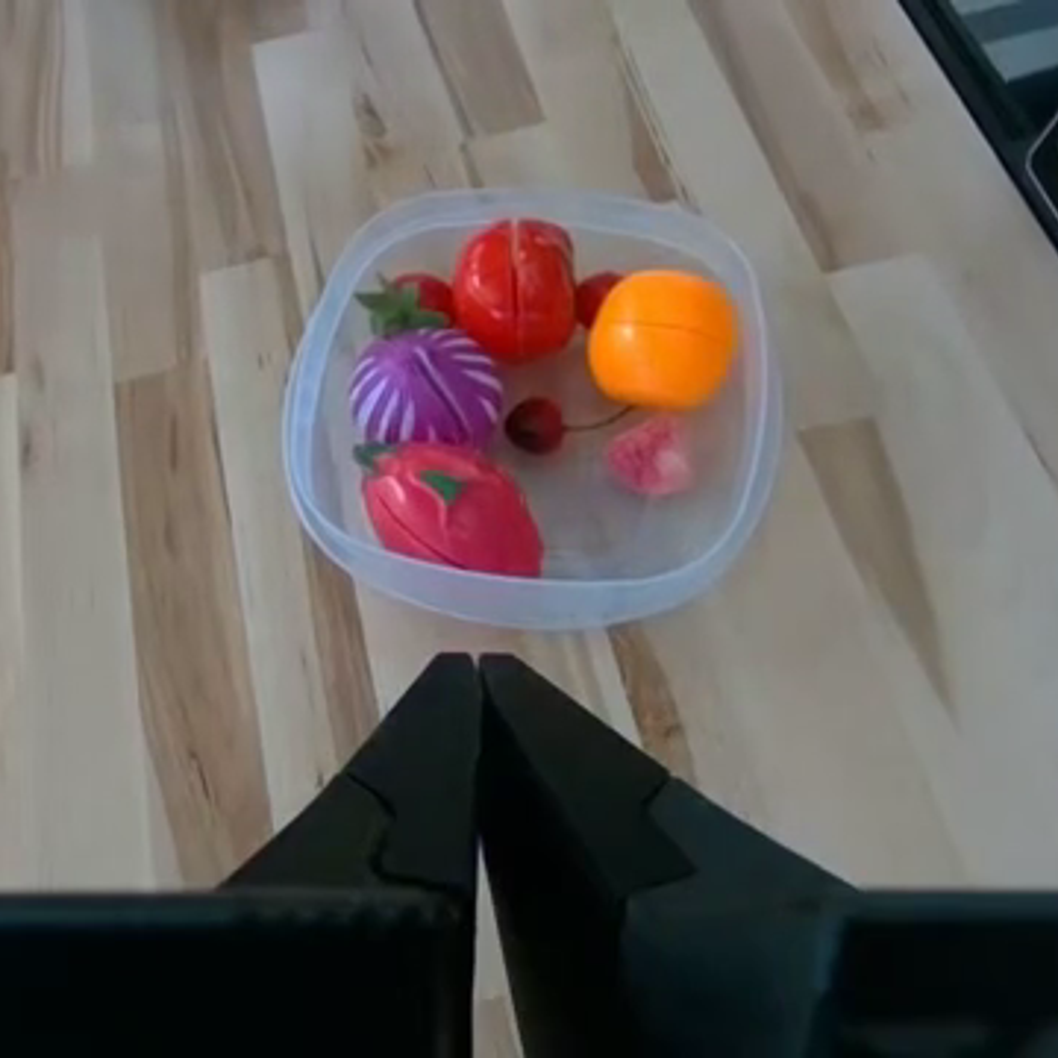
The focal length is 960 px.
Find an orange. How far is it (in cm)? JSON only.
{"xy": [662, 348], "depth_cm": 33.7}
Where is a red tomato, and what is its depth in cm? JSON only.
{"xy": [509, 283], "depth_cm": 35.5}
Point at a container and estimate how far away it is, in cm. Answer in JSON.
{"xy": [642, 553], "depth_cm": 35.7}
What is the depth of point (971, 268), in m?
0.392
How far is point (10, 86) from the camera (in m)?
0.500
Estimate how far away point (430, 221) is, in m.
0.433
